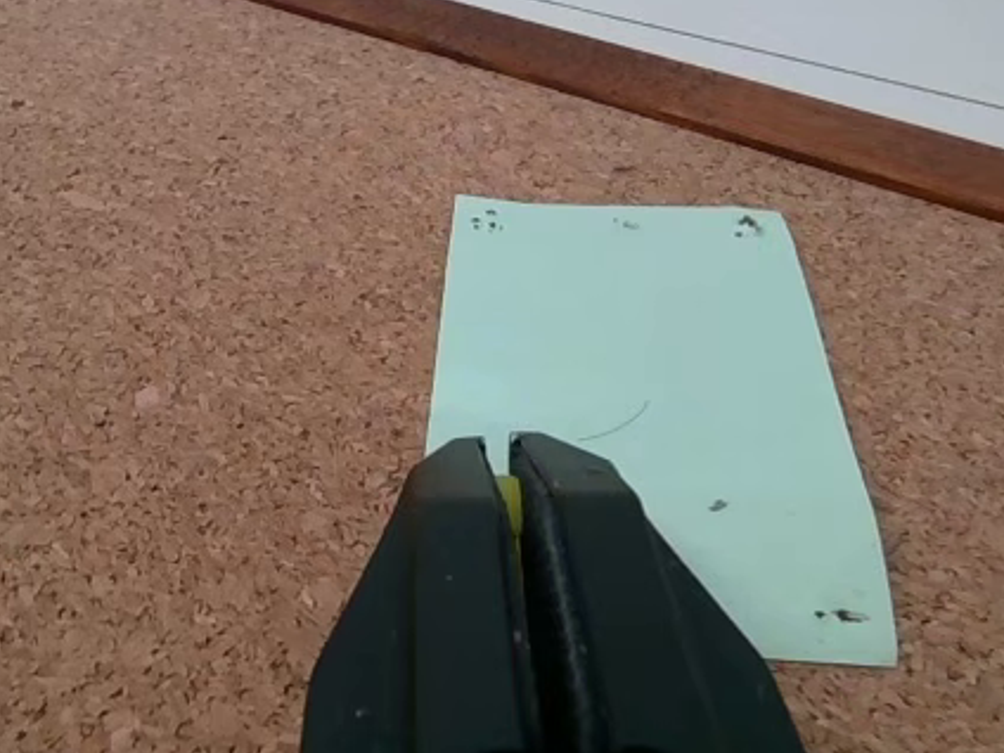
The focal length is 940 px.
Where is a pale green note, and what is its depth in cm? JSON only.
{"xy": [645, 335], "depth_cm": 13.2}
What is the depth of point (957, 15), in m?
0.224
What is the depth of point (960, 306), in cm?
13.7
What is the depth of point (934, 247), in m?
0.146
